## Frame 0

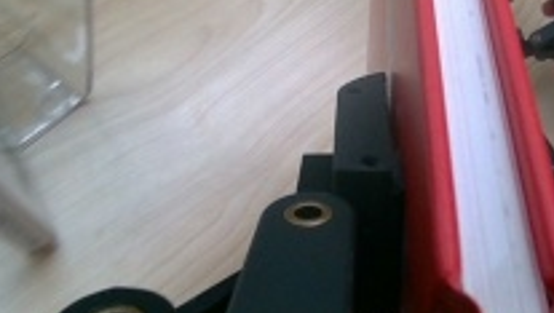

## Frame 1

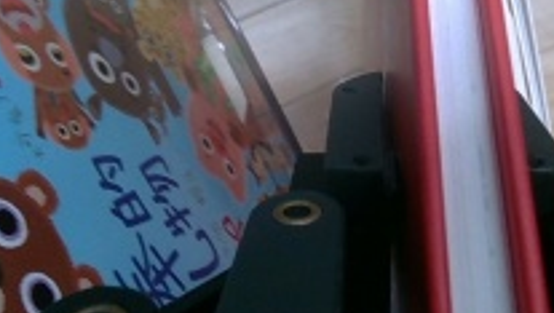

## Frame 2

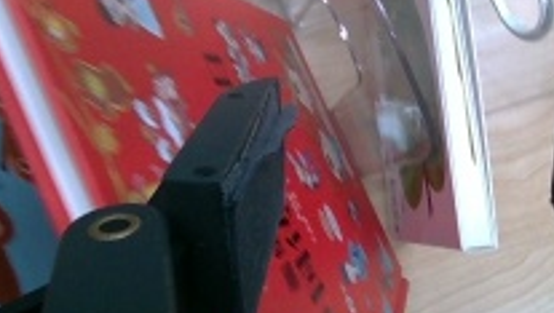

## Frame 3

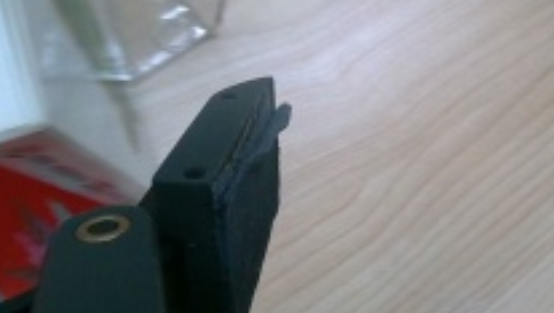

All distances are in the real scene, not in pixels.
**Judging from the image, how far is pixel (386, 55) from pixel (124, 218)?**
218 millimeters.

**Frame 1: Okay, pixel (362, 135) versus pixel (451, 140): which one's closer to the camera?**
Pixel (451, 140).

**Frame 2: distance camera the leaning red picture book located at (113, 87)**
135 millimeters.

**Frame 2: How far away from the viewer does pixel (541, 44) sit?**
262 millimeters.

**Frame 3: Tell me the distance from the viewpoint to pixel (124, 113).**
238 millimeters.

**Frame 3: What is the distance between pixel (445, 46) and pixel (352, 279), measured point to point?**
123 millimeters.

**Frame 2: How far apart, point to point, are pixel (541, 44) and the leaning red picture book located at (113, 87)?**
210 millimeters.

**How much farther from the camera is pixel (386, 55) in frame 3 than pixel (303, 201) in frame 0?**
193 millimeters.

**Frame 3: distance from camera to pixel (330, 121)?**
263 millimeters.

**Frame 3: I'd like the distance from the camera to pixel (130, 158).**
191 millimeters.

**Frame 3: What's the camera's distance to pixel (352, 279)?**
249 millimeters.

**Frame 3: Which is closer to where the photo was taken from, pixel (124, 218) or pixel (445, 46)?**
Pixel (124, 218).

